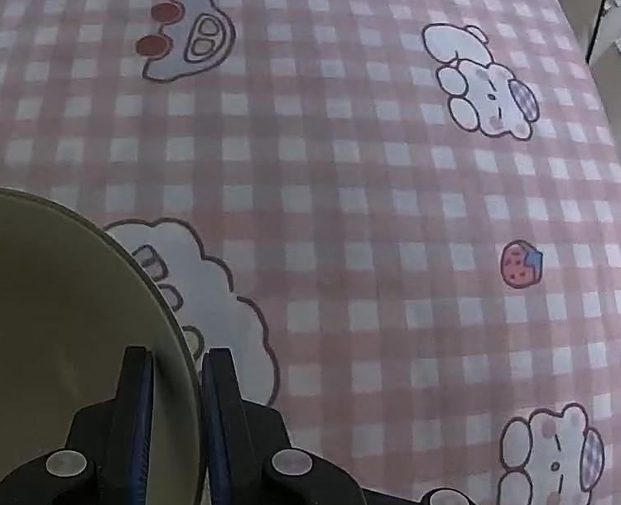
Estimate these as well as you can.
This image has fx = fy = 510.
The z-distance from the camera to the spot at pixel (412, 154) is 23 cm.
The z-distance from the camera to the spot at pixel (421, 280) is 21 cm.
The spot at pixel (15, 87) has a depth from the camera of 20 cm.
